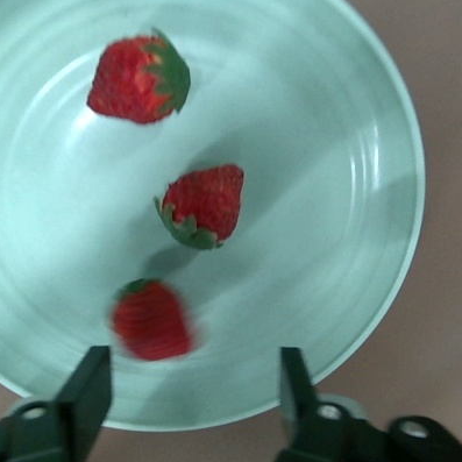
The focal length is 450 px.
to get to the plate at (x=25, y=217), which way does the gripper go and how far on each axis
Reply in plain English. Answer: The move that takes the tool tip to the plate, in its own frame, is 0.071 m left, 0.053 m up and 0.024 m forward.
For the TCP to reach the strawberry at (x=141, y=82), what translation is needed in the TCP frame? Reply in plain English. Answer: To bring the fingertips to the strawberry at (x=141, y=82), the gripper must move 0.017 m left, 0.102 m up and 0.005 m back.
